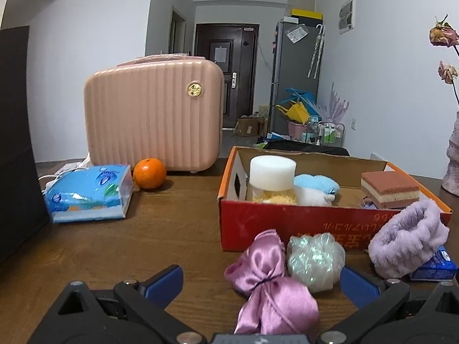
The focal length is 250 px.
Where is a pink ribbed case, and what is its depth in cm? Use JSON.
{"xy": [142, 111], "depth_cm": 41.1}
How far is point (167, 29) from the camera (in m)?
2.426
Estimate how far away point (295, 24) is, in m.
2.304
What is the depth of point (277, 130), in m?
2.962
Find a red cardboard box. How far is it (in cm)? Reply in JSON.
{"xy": [352, 226], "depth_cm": 27.5}
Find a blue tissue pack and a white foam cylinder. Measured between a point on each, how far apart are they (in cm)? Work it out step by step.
Blue tissue pack: pixel (98, 192), depth ≈ 30.0 cm
White foam cylinder: pixel (270, 172), depth ≈ 29.9 cm
Offset in the image plane ≈ 24.8 cm
Depth offset = 30.0 - 29.9 = 0.1 cm
Straight-line distance = sqrt(offset in the image plane^2 + depth offset^2) = sqrt(24.8^2 + 0.1^2) = 24.8 cm
